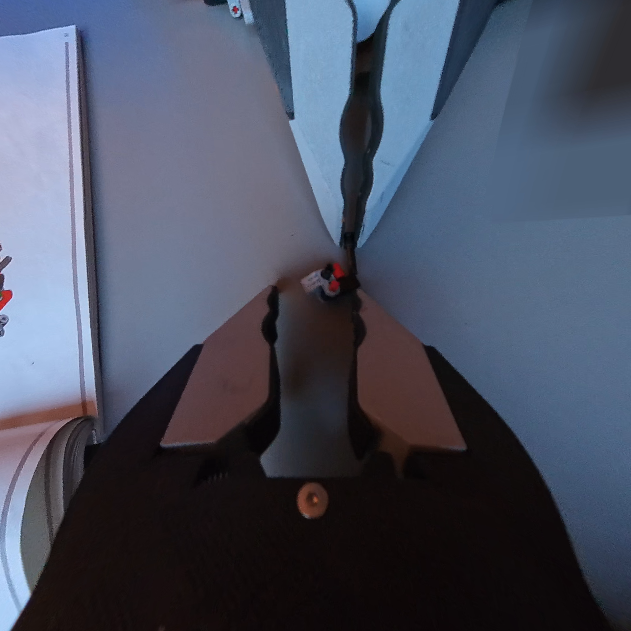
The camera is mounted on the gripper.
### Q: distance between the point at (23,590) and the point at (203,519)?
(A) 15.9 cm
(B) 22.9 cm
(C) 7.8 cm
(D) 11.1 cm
D

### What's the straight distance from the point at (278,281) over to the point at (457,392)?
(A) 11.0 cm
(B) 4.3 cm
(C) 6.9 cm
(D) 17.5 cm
A

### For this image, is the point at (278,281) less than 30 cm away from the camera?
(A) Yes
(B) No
A

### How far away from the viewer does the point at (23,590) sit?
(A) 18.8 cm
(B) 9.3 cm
B

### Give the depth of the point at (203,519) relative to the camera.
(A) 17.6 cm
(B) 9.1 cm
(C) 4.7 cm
C

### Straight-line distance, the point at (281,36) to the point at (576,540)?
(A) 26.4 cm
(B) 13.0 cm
A

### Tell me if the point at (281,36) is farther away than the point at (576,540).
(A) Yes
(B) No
B

